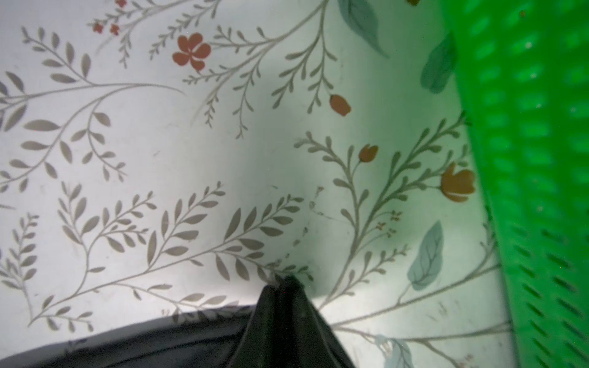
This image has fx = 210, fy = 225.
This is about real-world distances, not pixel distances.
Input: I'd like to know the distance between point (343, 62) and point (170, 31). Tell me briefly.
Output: The straight-line distance between point (343, 62) and point (170, 31) is 73 mm.
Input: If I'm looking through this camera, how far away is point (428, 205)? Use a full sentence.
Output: Seen from the camera, point (428, 205) lies at a depth of 93 mm.
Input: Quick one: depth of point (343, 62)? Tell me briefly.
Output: In camera coordinates, point (343, 62) has a depth of 87 mm.
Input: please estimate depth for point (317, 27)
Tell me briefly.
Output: In camera coordinates, point (317, 27) has a depth of 86 mm.
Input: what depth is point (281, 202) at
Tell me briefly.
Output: Point (281, 202) sits 93 mm from the camera.
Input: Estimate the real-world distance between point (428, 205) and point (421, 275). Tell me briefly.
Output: Between point (428, 205) and point (421, 275), the distance is 31 mm.
